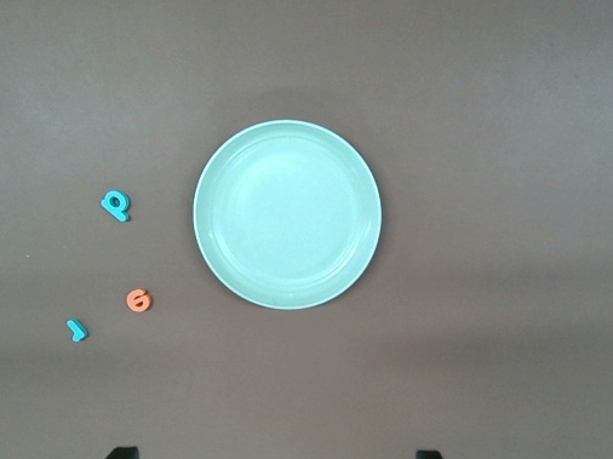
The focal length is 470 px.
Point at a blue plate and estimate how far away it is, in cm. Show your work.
Location: (287, 200)
Edge pixels: (287, 120), (287, 308)
Span in pixels = 308 − 120 = 188 px
True span ≈ 19.8 cm
Depth = focal length × true span / span in pixels = 470 × 19.8 / 188 = 49.5 cm
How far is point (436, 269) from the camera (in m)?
0.530
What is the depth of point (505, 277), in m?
0.531
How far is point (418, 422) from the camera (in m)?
0.574
